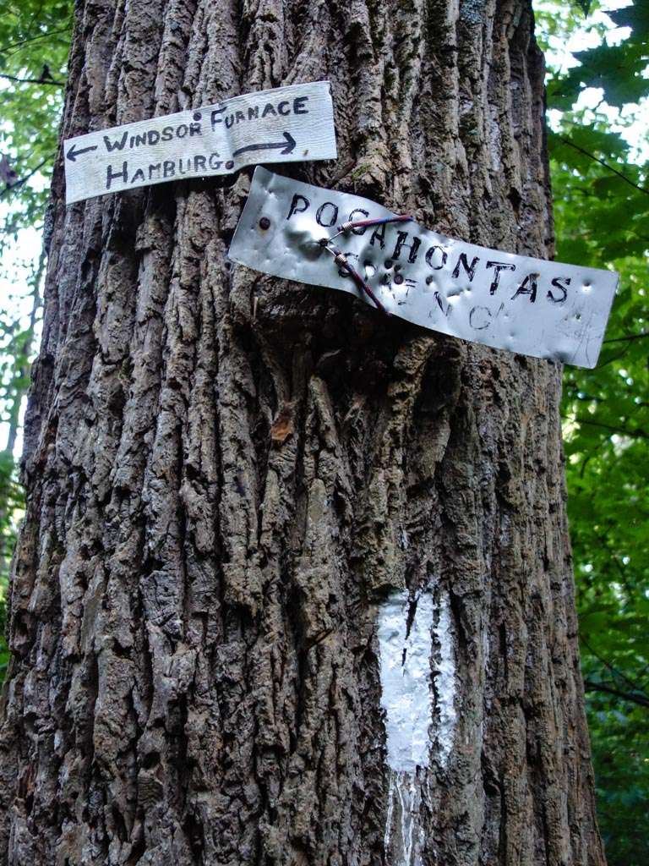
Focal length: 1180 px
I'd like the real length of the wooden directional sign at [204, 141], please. About 234 millimetres.
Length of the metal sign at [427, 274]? About 314 millimetres.
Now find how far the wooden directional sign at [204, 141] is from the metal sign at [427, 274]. About 228 millimetres.
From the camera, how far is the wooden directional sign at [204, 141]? About 1022 millimetres.
